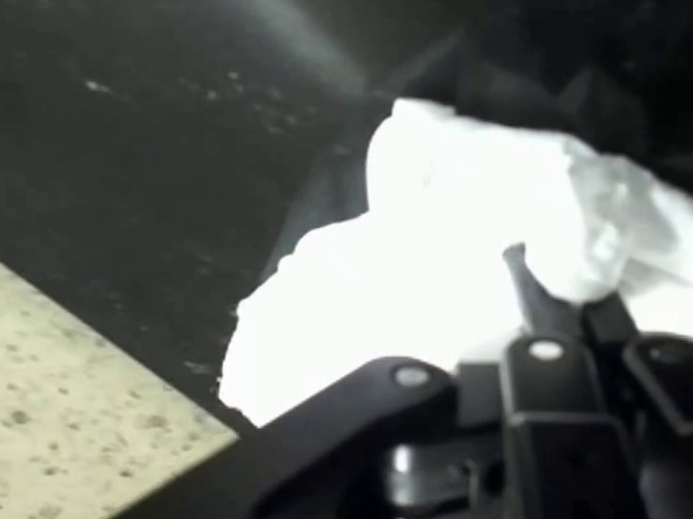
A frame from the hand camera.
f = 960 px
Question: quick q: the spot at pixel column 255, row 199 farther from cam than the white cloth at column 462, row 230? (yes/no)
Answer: Yes.

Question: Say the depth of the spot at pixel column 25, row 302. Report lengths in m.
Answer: Roughly 0.270 metres from the viewpoint.

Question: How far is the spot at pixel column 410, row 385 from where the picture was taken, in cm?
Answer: I'd estimate 12.0 centimetres.

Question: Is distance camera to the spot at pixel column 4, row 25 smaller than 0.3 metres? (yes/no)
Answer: Yes.

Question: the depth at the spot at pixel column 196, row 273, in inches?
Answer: Depth: 7.9 inches.

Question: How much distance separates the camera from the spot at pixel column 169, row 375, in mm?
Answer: Roughly 236 millimetres.

